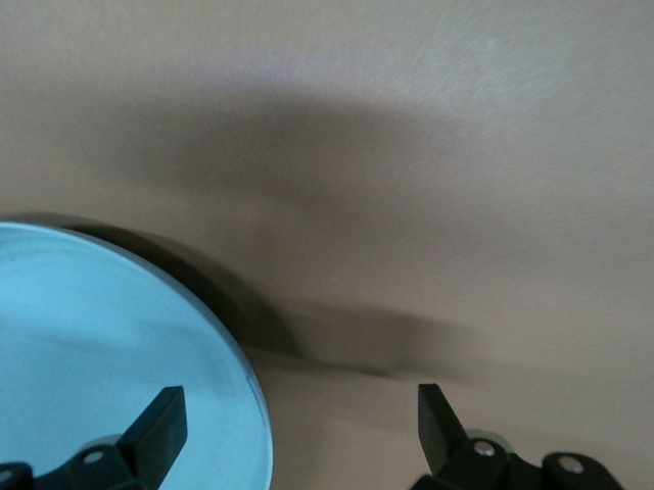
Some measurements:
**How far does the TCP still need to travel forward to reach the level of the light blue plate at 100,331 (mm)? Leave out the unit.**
23

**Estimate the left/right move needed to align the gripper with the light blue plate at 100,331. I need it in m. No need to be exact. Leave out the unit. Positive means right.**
-0.10

